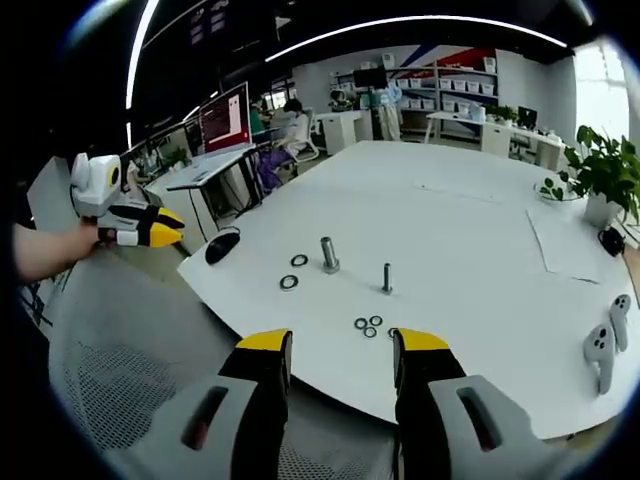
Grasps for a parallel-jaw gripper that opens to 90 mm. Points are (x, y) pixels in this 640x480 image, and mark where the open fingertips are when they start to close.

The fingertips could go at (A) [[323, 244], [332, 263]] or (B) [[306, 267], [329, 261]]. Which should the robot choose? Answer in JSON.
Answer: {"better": "A", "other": "misses"}

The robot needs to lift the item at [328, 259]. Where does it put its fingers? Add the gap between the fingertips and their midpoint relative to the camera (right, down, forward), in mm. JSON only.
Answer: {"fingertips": [[319, 260], [340, 249]], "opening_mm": 43, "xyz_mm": [-7, 28, 360]}

